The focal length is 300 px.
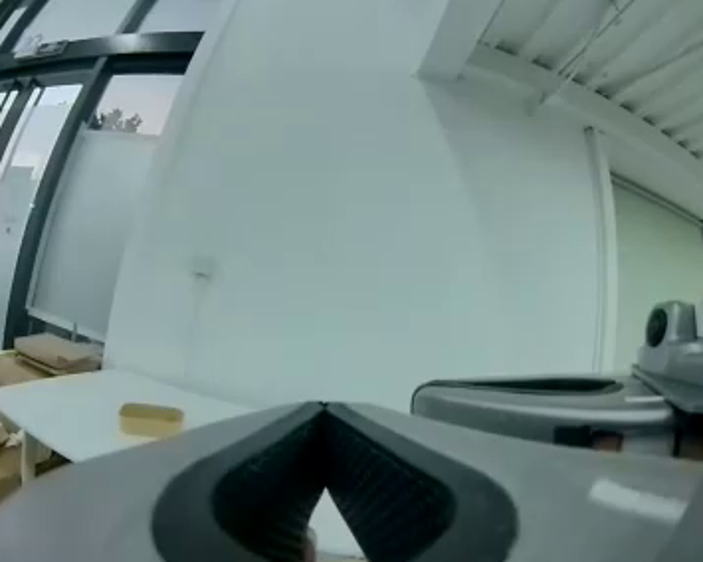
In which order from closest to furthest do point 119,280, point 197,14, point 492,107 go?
point 119,280 → point 492,107 → point 197,14

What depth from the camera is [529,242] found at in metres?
1.288

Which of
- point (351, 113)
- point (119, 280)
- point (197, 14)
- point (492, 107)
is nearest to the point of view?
point (119, 280)

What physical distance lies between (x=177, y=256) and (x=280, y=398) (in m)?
0.692

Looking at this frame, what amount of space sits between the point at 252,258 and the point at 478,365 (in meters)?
1.008

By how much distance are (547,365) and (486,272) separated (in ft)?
1.753

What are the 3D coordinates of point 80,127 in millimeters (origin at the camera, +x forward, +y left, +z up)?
(1324, 1736, 974)

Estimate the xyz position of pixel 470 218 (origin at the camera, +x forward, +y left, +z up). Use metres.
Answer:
(1.246, -0.518, 0.264)

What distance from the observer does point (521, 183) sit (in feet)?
4.301

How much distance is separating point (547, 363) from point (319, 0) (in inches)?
86.33

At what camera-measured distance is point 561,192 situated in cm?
135.3

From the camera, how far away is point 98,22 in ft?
4.504

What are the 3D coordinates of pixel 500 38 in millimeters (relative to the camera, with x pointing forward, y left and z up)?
(1210, -812, 1241)

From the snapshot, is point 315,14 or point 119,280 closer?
point 119,280

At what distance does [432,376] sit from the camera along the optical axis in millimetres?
1158

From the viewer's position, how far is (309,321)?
3.667 feet

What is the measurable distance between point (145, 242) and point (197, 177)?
0.348 metres

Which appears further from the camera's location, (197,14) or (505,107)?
(197,14)

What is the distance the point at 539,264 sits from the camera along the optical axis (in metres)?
1.288

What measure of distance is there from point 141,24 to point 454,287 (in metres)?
2.767

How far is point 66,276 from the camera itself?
1.290 m

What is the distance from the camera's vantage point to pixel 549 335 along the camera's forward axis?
1.264 metres

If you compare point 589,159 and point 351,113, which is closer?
point 351,113
